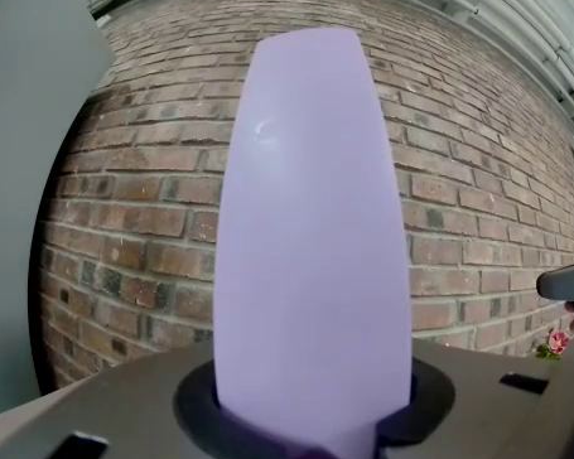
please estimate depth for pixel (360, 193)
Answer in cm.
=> Roughly 6.6 cm.
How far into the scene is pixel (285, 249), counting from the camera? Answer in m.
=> Roughly 0.064 m.
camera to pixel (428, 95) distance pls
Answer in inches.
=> Roughly 13.6 in.
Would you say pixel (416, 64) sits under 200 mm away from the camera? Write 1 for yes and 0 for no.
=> 0
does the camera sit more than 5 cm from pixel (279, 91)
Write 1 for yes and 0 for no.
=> 1
